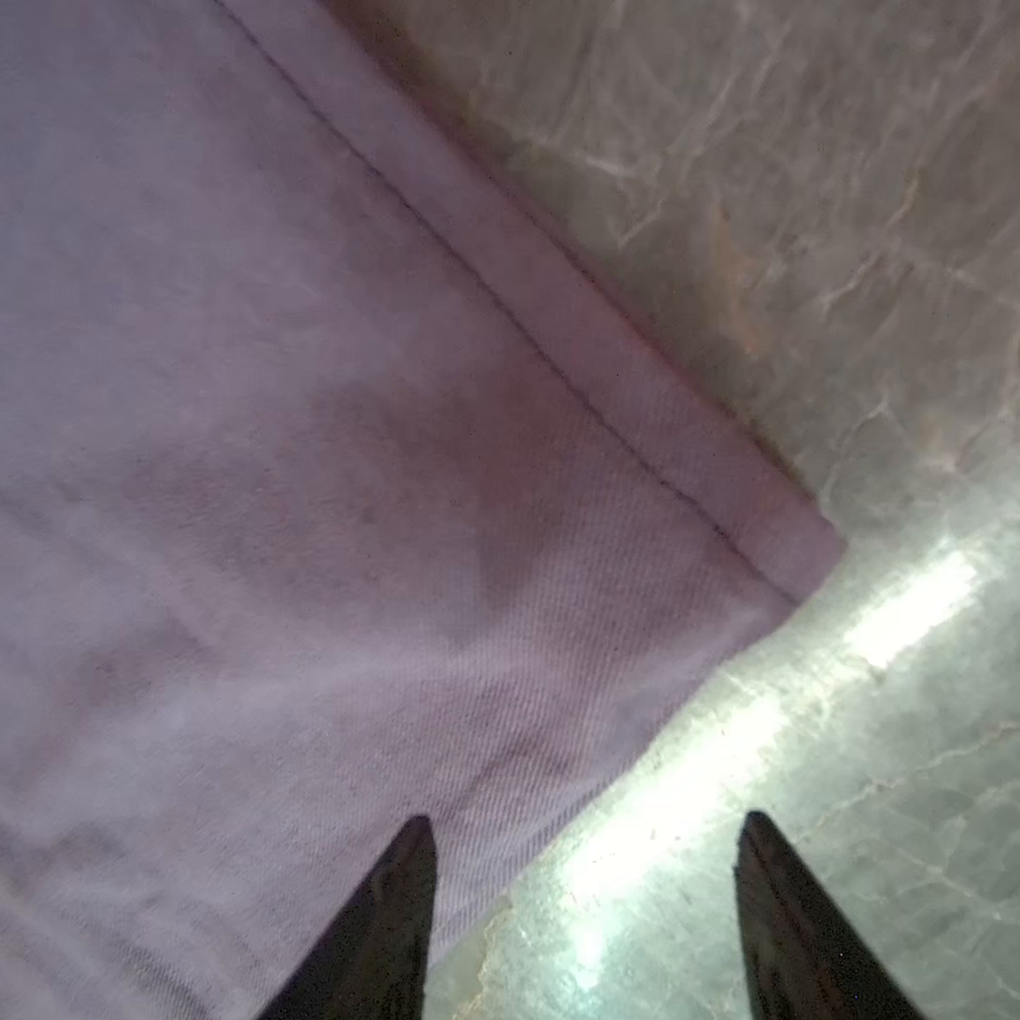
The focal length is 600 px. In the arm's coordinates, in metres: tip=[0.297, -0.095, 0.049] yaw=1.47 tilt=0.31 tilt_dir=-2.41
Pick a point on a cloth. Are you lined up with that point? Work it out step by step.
Cloth: at (255, 532)
Where the gripper would land: (612, 719)
Gap right in the picture ≈ -0.079 m
Gap up in the picture ≈ 0.036 m
Picture right, in the arm's axes = (cos(yaw), sin(yaw)) = (cos(1.47), sin(1.47)) = (0.101, 0.995)
Picture up, in the arm's axes = (-sin(yaw), cos(yaw)) = (-0.995, 0.101)
Move = gap right × picture right + gap up × picture up = -0.079 × (0.101, 0.995) + 0.036 × (-0.995, 0.101) = (-0.044, -0.075) m
New position = tip + move = (0.297, -0.095) + (-0.044, -0.075) = (0.253, -0.170) m
Distance to move = √((-0.044)² + (-0.075)²) = 0.087 m
Lined up (within 0.02 m)? 0.087 ≥ 0.02, so no
